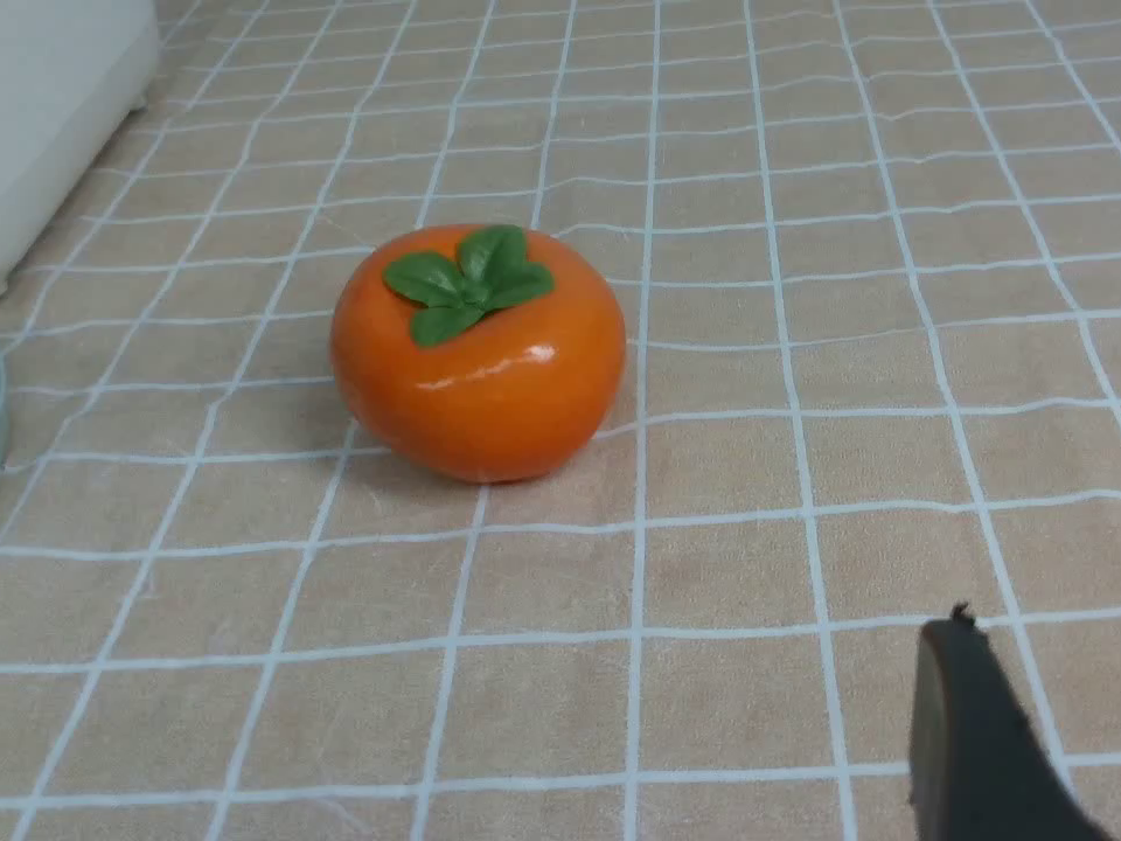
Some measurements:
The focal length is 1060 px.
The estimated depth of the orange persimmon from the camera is 0.29 meters.
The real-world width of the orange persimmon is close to 0.08 meters.
